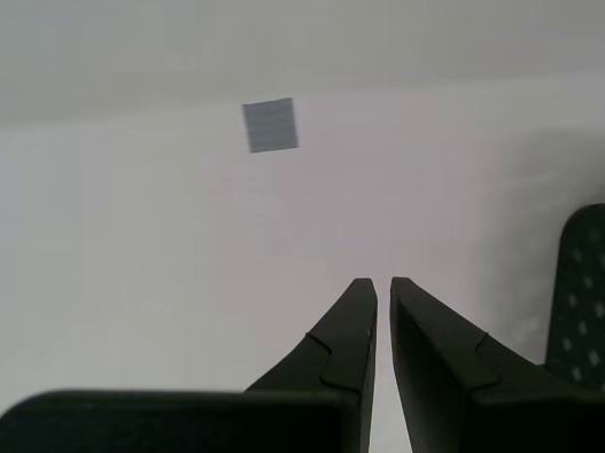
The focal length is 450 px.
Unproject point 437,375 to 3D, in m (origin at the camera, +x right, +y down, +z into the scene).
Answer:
(0.020, 0.023, 0.067)

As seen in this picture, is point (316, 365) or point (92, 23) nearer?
point (316, 365)

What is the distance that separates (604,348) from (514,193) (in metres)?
0.090

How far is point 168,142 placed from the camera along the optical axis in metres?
0.218

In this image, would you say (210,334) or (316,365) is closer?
(316,365)

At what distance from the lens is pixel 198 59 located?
218 millimetres

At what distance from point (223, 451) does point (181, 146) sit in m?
0.198

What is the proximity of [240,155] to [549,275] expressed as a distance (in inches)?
7.25

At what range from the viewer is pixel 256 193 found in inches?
8.85

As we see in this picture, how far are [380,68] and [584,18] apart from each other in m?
0.124

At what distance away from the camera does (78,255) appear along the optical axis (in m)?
0.217

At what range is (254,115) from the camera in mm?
223

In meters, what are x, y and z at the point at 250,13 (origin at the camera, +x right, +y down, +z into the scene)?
(-0.025, -0.104, 0.220)

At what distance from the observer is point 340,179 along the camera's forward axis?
9.04 inches

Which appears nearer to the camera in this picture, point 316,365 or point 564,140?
point 316,365

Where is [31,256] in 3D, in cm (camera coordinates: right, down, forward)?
(-12.4, 1.4, 21.5)

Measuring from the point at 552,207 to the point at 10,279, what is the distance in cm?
27.9

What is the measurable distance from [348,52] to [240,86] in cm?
5.7

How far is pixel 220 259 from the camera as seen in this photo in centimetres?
22.4

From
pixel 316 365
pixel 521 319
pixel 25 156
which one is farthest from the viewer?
pixel 521 319

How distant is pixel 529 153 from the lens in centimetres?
24.1

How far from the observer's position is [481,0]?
0.762 ft

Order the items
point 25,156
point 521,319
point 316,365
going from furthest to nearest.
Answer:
point 521,319 → point 25,156 → point 316,365
